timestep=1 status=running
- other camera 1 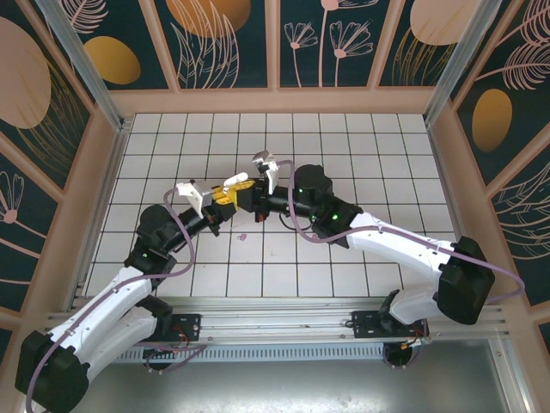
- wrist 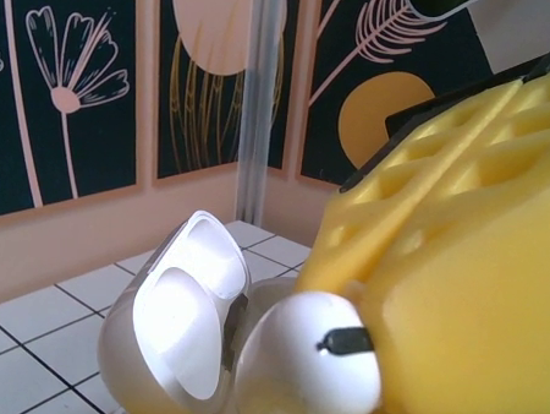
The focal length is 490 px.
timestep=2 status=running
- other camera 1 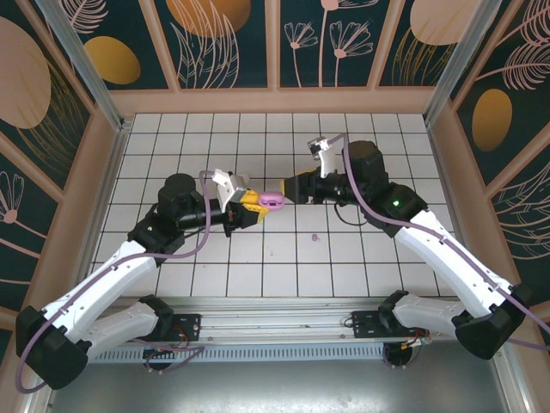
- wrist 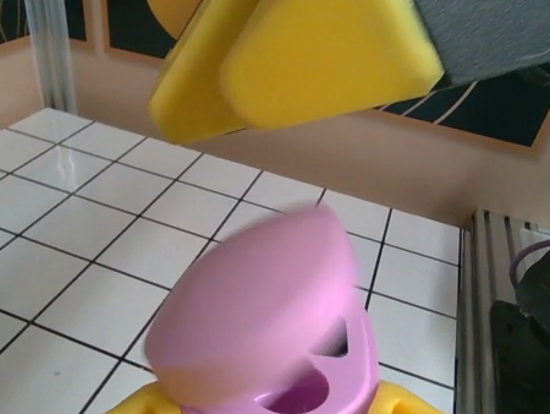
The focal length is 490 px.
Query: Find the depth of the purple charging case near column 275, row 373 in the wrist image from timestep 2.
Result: 7.4 centimetres
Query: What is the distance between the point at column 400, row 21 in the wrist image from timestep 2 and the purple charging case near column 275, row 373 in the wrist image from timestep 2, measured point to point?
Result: 6.3 centimetres
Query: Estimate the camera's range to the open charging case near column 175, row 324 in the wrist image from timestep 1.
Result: 7.6 centimetres
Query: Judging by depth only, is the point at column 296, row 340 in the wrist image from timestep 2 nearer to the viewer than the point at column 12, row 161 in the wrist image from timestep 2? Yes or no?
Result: Yes
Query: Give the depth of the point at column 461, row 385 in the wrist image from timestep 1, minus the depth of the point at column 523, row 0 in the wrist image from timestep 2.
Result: -4.0 centimetres
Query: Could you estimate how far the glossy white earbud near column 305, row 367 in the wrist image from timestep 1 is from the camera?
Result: 5.4 centimetres
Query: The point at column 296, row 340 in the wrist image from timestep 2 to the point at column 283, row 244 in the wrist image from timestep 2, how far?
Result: 2.8 centimetres
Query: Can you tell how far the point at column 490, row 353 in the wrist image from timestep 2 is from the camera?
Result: 49.4 centimetres
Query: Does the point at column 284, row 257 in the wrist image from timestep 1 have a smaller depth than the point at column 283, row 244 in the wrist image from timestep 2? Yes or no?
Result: No
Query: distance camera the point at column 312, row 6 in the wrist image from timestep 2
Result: 8.7 centimetres
